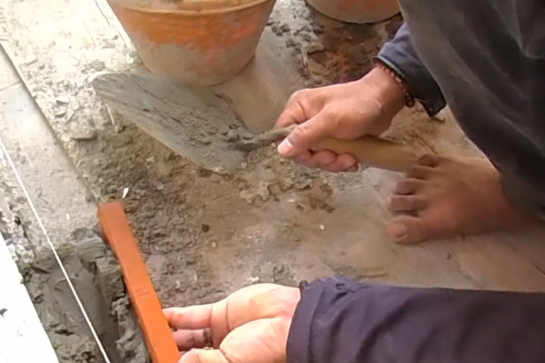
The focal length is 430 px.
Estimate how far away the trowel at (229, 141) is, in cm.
40.7
